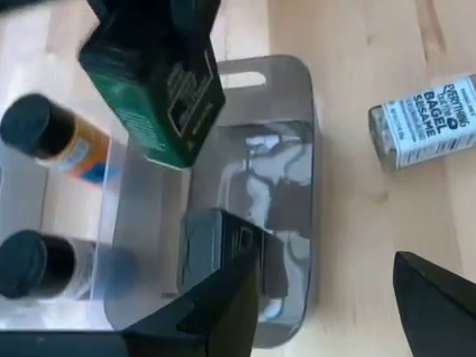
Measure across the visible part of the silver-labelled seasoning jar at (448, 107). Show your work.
Actual span ≈ 5.0 cm
Edge pixels: (441, 86), (462, 148)
Apparent span = sqrt((462 - 441)^2 + (148 - 86)^2) = 65 px
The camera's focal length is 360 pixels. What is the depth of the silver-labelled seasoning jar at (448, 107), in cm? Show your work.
Depth = focal length * actual span / apparent span = 360 * 5.0 / 65 = 27.7 cm
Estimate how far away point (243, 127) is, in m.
0.345
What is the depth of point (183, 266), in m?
0.232
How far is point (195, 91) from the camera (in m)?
0.180
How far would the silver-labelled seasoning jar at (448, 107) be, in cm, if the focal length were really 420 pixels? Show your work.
Depth = focal length * actual span / apparent span = 420 * 5.0 / 65 = 32.3 cm
